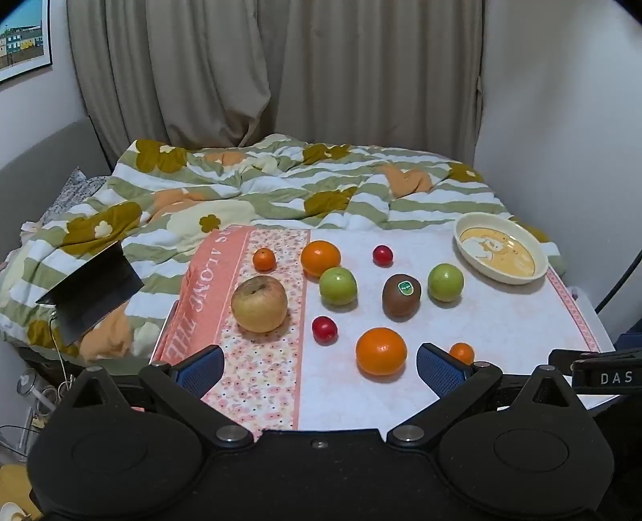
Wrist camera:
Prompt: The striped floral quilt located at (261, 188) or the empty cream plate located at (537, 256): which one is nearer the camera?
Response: Pretty sure it's the empty cream plate.

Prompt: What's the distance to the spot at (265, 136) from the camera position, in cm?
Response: About 146.2 centimetres from the camera.

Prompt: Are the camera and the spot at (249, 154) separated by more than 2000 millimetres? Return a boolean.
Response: False

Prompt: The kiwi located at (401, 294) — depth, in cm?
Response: 38.1 centimetres from the camera.

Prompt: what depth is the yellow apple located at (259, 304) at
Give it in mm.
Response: The camera is 343 millimetres from the yellow apple located at (259, 304).

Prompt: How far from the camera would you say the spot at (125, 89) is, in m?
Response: Depth: 1.081 metres.

